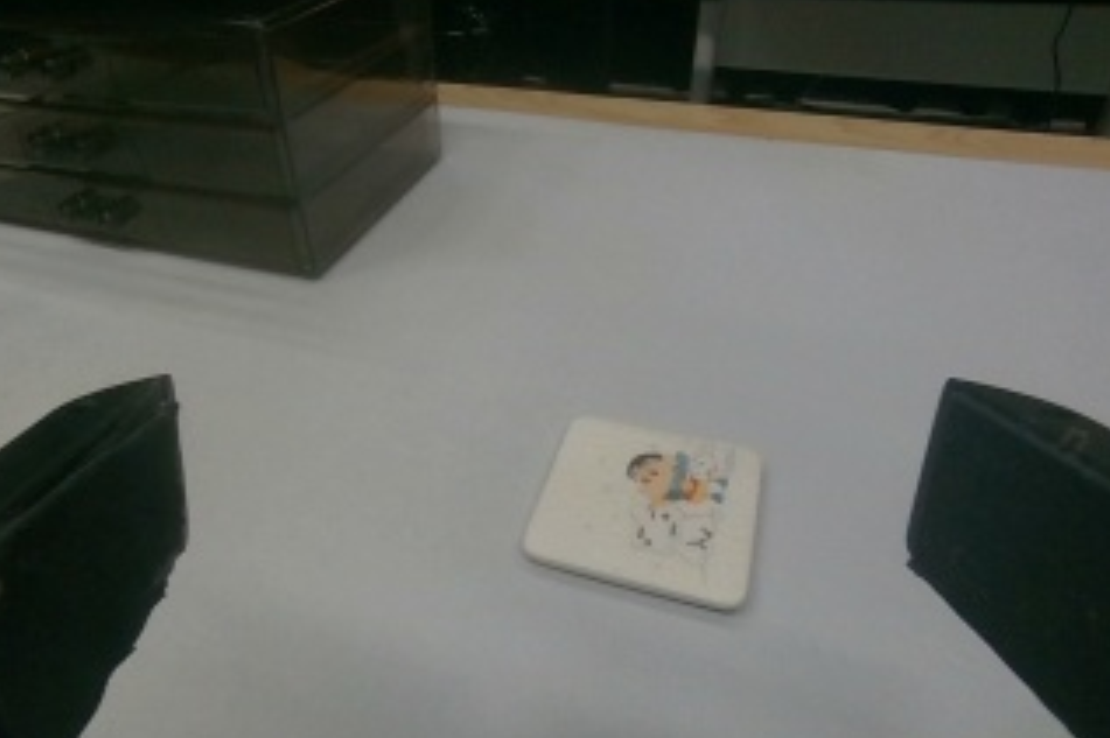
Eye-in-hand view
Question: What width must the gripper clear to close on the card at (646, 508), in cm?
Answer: 5.8

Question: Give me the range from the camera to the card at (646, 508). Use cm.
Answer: 21.3

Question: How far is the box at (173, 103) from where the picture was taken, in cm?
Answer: 30.2

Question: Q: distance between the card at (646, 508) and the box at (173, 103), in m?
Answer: 0.239

